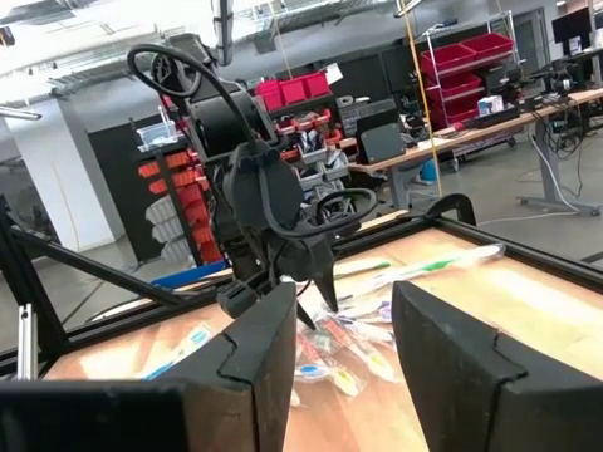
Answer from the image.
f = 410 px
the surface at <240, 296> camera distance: 0.42 m
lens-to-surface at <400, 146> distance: 2.29 m
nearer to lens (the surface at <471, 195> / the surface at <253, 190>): the surface at <253, 190>
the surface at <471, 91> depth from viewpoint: 4.80 m
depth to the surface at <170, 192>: 2.55 m
